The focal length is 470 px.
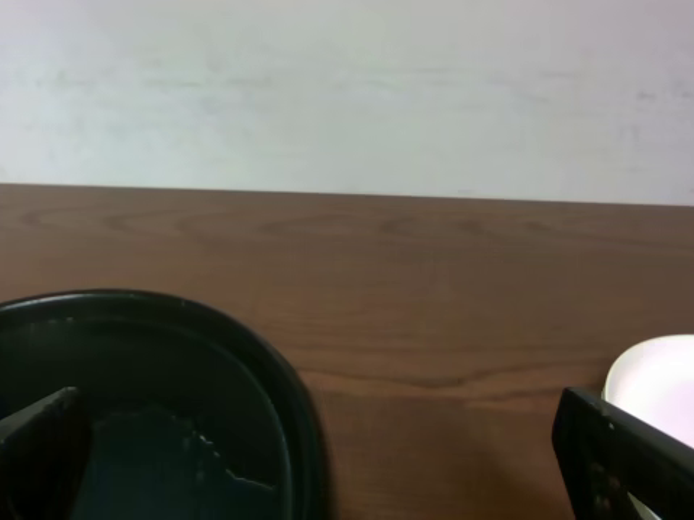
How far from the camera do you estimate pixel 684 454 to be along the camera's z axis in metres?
0.069

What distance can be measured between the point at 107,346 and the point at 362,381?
200 millimetres

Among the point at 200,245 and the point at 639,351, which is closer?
the point at 639,351

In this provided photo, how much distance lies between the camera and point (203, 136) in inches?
23.03

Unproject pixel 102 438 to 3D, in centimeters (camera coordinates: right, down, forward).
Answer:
(-15.4, 11.2, 28.4)

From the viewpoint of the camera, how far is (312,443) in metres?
0.277

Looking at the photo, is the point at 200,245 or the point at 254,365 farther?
the point at 200,245

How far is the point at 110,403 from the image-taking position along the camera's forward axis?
0.308 meters

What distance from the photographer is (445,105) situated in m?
0.556

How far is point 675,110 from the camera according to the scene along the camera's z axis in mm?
549

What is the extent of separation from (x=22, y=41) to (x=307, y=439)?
23.15 inches

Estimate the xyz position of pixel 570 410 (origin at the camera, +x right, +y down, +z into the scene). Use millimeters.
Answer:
(42, 29, 92)

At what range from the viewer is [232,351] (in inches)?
13.73

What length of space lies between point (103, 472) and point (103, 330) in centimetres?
13.7

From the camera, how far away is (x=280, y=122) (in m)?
0.571

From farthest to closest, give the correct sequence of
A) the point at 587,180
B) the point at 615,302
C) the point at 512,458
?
the point at 587,180
the point at 615,302
the point at 512,458

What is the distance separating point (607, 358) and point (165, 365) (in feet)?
1.085

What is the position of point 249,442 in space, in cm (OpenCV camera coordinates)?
(-6.0, 11.3, 28.6)

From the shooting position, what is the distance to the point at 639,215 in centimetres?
58.6

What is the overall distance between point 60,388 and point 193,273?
16.4cm

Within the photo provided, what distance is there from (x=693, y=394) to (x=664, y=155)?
1.174ft

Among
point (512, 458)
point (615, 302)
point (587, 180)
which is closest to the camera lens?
point (512, 458)

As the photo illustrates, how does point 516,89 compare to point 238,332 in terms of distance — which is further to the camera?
point 516,89
